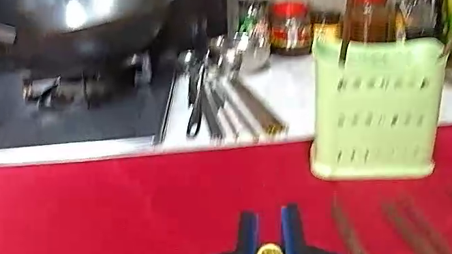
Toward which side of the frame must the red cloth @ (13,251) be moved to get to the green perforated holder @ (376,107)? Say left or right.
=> right
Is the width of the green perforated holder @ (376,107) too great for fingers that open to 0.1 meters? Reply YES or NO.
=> YES
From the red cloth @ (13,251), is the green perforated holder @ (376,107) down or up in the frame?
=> up
